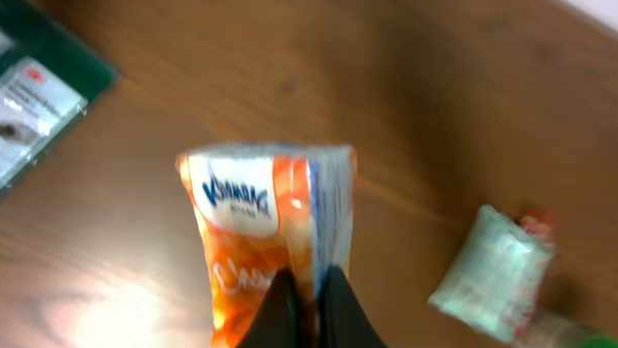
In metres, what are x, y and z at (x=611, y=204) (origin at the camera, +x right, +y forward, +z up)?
(0.417, 0.459, -0.042)

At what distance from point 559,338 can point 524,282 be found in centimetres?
6.7

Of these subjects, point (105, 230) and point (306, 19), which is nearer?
point (105, 230)

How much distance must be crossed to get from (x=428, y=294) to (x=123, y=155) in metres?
0.375

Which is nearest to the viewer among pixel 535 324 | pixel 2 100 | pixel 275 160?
pixel 275 160

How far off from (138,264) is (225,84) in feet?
0.686

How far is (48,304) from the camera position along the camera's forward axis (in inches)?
12.35

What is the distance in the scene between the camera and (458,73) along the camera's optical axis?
0.420 meters

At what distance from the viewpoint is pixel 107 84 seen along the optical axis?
0.328m

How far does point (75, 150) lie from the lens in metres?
0.324

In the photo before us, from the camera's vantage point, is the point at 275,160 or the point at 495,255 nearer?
the point at 275,160

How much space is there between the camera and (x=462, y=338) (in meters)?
0.402

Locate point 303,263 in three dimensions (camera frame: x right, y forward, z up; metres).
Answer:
(-0.001, 0.081, -0.022)

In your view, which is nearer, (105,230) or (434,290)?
(105,230)

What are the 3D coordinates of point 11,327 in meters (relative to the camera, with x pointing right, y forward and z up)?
(-0.282, 0.307, -0.145)

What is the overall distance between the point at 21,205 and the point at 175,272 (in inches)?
6.28

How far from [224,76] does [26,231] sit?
248mm

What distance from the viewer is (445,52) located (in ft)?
1.369

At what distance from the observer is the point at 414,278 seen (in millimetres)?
393

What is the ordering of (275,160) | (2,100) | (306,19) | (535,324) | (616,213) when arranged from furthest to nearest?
(616,213), (535,324), (306,19), (2,100), (275,160)

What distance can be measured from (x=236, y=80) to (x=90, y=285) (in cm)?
25.6

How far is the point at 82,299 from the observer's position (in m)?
0.320

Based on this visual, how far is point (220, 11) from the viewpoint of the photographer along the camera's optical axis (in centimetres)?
36.2
